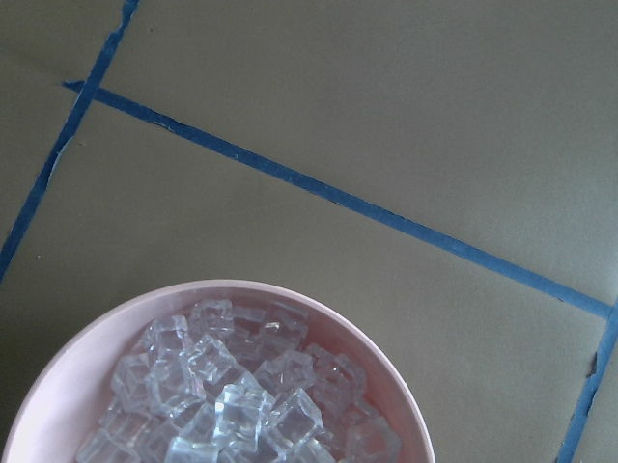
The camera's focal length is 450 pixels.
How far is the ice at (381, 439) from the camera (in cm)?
25.5
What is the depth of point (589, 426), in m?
0.309
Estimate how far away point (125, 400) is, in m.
0.253
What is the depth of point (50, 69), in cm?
31.7
